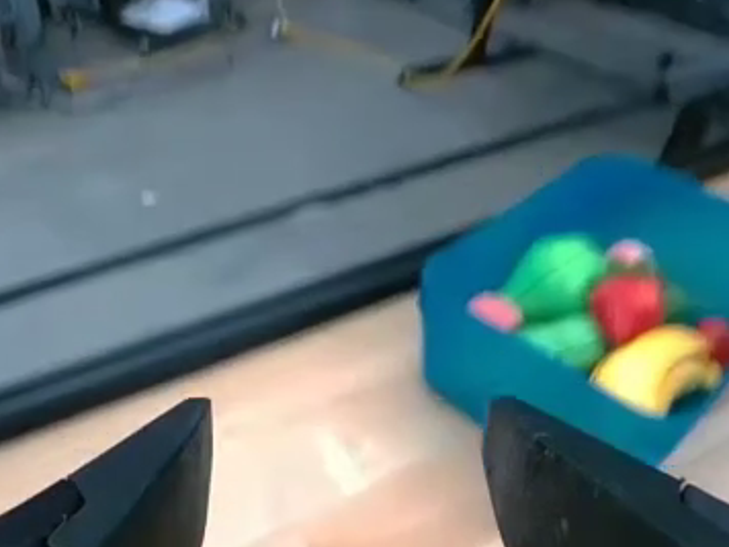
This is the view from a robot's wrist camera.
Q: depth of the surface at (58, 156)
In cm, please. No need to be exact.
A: 219 cm
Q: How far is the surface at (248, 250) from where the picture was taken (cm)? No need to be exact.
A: 184 cm
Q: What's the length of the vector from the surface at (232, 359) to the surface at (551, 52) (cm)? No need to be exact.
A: 324 cm
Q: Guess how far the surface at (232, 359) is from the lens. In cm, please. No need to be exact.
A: 34 cm
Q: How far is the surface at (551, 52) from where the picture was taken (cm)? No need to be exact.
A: 326 cm
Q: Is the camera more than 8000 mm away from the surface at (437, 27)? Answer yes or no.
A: no
